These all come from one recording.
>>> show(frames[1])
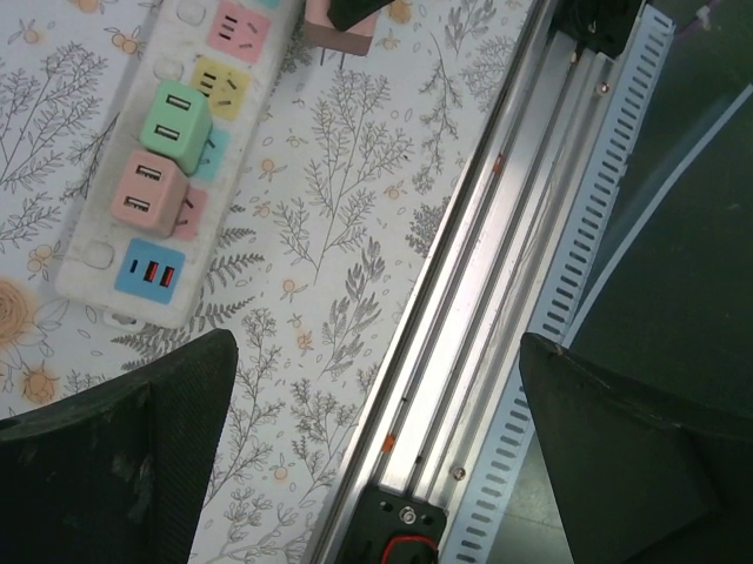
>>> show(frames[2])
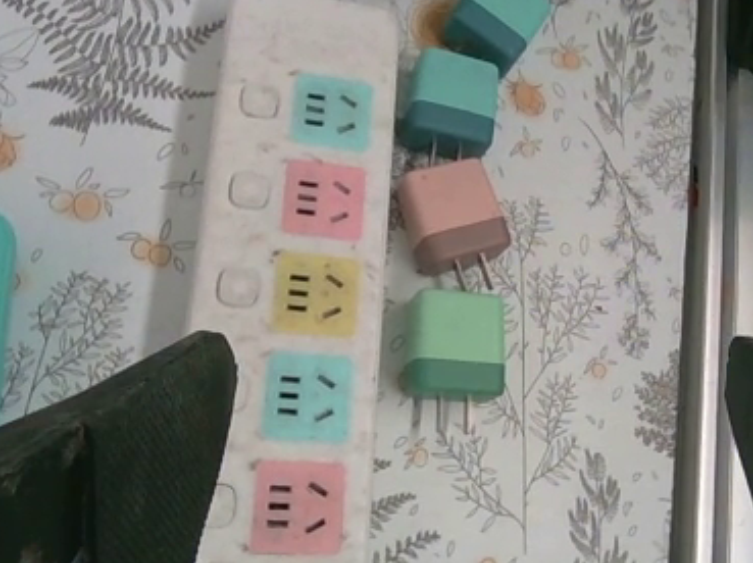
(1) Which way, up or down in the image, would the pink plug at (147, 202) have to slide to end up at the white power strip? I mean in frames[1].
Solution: up
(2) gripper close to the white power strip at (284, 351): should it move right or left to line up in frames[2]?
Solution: left
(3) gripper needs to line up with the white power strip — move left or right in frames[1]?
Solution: left
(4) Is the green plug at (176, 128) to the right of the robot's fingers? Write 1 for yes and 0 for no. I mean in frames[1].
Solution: 0
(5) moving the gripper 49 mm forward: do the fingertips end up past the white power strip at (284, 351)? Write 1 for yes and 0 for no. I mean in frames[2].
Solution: 0
